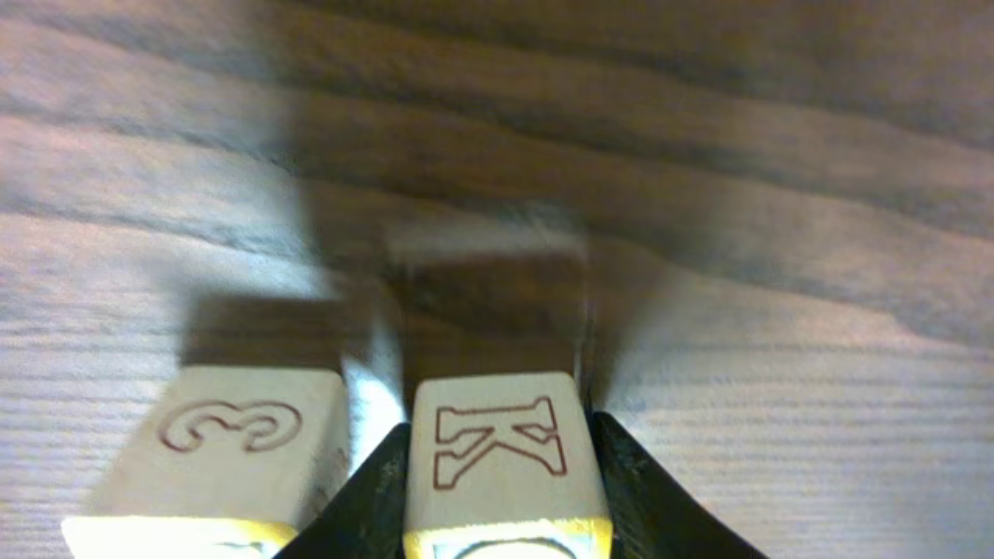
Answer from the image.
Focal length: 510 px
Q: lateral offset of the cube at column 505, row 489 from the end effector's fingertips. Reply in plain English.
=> Relative to the jaws, the side-to-side position of the cube at column 505, row 489 is 0.2cm to the right.
